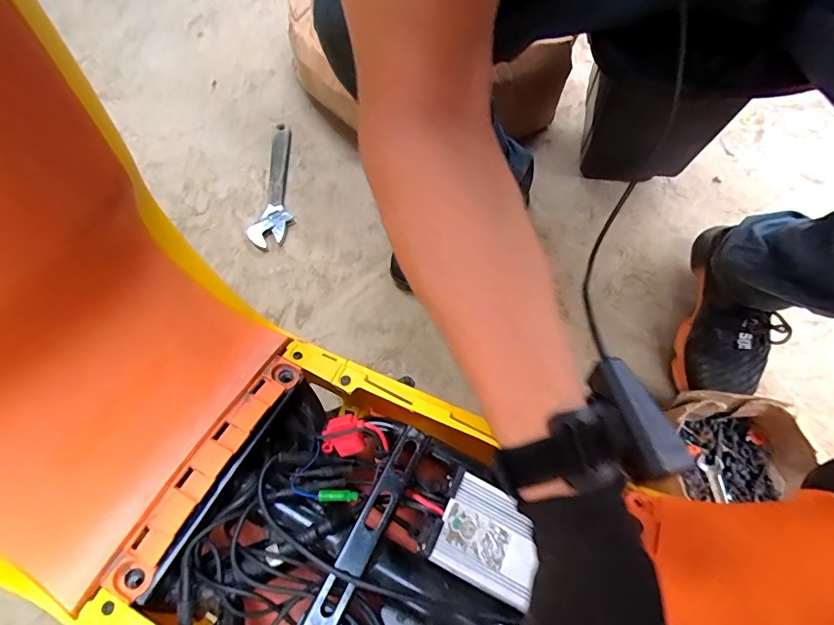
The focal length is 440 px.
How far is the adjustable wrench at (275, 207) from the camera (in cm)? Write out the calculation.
Edge pixels: (289, 128), (255, 247)
Actual size across the line of sight ≈ 22.8 cm
Apparent size = √((289 - 255)² + (247 - 128)²) = 124 px
Depth = focal length · actual size / apparent size = 440 · 22.8 / 124 = 80.9 cm
